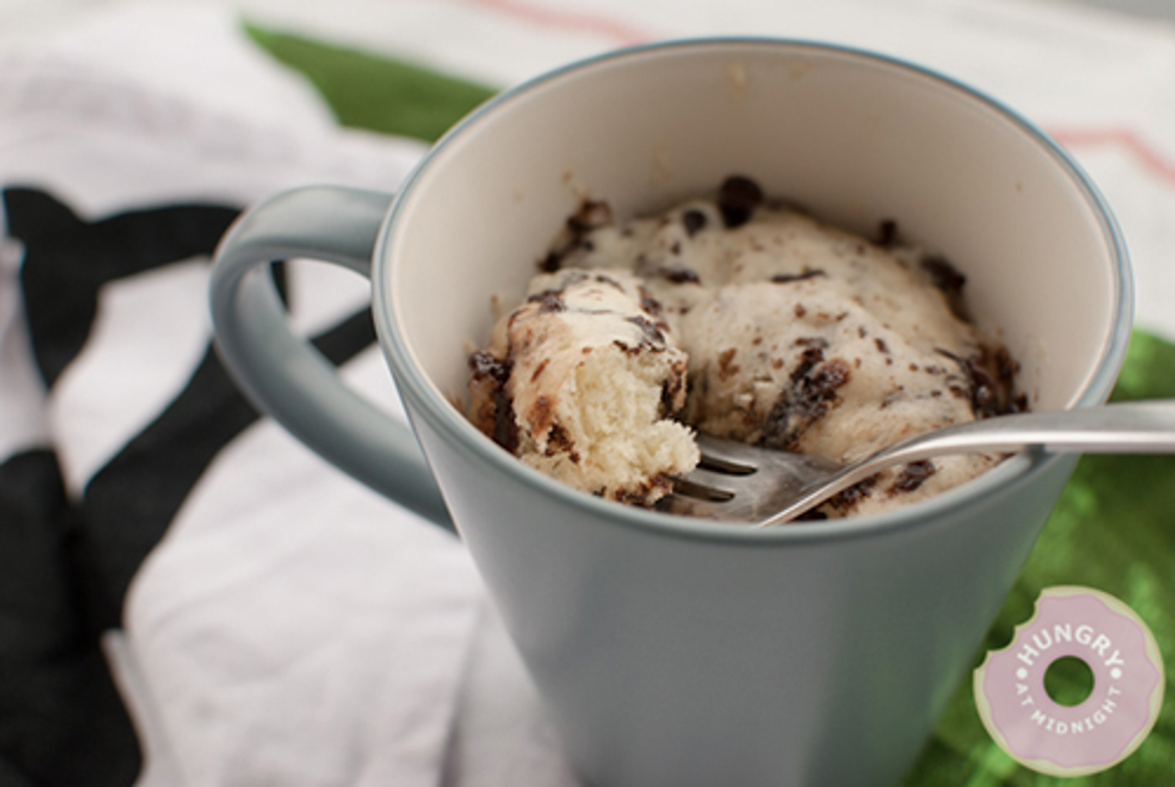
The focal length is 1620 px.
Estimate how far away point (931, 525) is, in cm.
16.5
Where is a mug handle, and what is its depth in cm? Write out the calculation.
Location: (294, 358)
Edges: (262, 203), (450, 529)
Apparent span = √((450 - 262)² + (529 - 203)²) = 376 px
Real span ≈ 5.2 cm
Depth = focal length × real span / apparent span = 1620 × 5.2 / 376 = 22.4 cm
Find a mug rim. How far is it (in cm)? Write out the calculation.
Location: (732, 529)
Edges: (379, 325), (1126, 332)
Apparent span = √((1126 - 379)² + (332 - 325)²) = 747 px
Real span ≈ 8.0 cm
Depth = focal length × real span / apparent span = 1620 × 8.0 / 747 = 17.3 cm
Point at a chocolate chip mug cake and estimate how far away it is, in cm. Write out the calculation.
Location: (734, 351)
Edges: (471, 355), (1006, 355)
Apparent span = 1006 - 471 = 535 px
Real span ≈ 6.9 cm
Depth = focal length × real span / apparent span = 1620 × 6.9 / 535 = 20.9 cm
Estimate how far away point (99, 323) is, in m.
0.296
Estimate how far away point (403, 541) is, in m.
0.261
